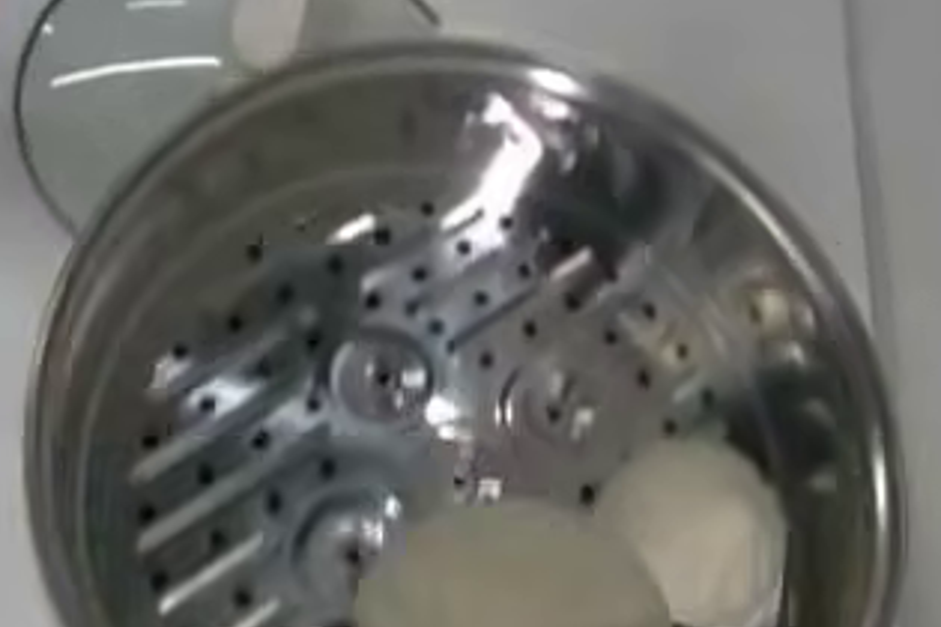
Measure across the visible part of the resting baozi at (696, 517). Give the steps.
True size ≈ 8.0 cm
Opposite edges: (646, 449), (775, 625)
Size in pixels = √((775 - 646)² + (625 - 449)²) = 218 px
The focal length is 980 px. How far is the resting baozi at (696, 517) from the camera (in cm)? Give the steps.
Depth = focal length · true size / size in pixels = 980 · 8.0 / 218 = 36.0 cm
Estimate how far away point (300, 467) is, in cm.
37.4
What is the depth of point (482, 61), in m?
0.37
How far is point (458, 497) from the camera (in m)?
0.39
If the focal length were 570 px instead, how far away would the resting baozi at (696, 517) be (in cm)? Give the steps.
Depth = focal length · true size / size in pixels = 570 · 8.0 / 218 = 20.9 cm
